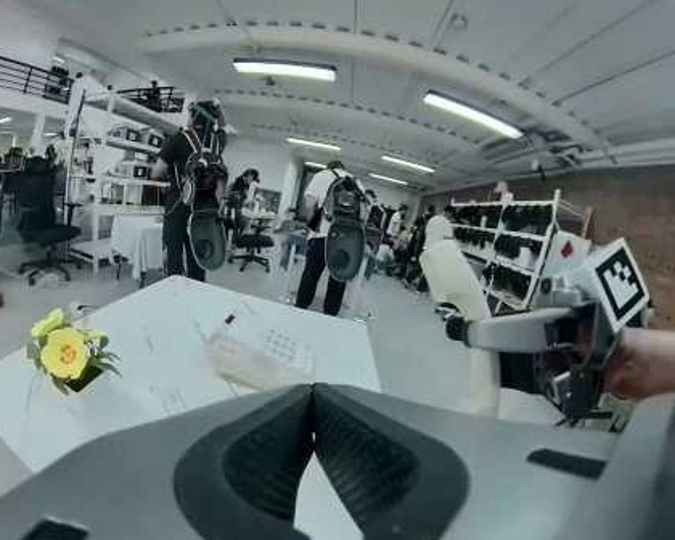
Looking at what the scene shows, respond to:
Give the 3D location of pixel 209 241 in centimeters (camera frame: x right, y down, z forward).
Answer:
(-94.3, -21.2, 164.1)

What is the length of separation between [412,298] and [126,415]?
13.774 feet

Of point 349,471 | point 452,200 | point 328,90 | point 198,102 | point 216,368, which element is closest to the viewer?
point 349,471

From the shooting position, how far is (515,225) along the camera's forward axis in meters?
3.011

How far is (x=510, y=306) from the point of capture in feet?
8.839

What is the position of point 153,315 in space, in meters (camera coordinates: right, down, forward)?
(-0.462, 0.117, 0.506)

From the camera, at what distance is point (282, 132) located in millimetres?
4586

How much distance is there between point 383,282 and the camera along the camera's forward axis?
4652 millimetres

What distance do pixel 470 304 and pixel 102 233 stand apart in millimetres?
3708

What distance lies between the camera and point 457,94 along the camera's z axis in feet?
8.227

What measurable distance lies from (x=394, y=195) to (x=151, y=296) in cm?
504.6

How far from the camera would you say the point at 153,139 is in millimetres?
2365

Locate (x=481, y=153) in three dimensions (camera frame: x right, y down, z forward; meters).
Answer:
(2.624, -2.085, 3.860)

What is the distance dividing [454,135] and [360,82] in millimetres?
1979

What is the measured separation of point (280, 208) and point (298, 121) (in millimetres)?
1841

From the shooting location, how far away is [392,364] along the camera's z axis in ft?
6.486

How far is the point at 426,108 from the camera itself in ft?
10.422

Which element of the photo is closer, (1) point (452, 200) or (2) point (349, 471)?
(2) point (349, 471)

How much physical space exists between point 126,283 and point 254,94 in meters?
3.882

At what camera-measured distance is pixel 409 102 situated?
3.128 m

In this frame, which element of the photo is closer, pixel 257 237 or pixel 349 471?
pixel 349 471

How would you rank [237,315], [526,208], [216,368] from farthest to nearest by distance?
[526,208]
[237,315]
[216,368]
